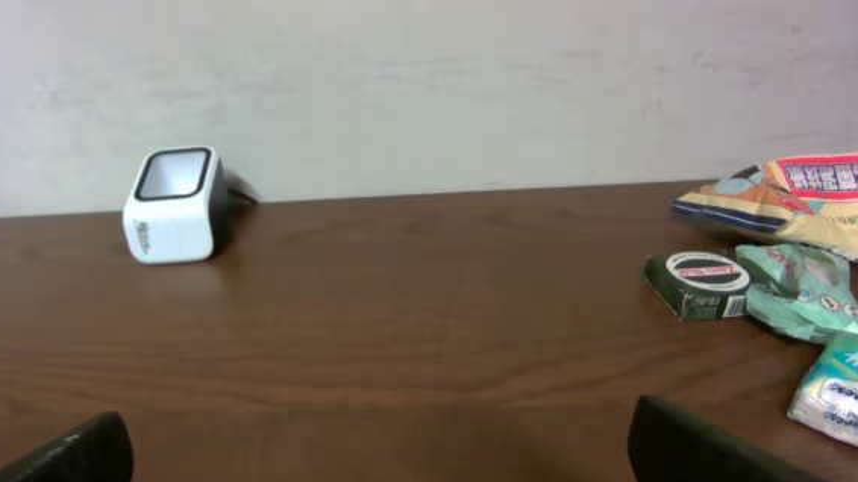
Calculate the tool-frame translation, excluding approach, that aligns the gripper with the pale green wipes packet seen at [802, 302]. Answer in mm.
Right by 299 millimeters, down by 89 millimeters.
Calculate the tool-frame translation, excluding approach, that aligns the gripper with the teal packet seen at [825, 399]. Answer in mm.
Right by 258 millimeters, down by 110 millimeters.
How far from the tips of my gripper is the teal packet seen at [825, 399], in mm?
~319 millimeters.
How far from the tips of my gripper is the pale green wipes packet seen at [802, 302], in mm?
~386 millimeters.
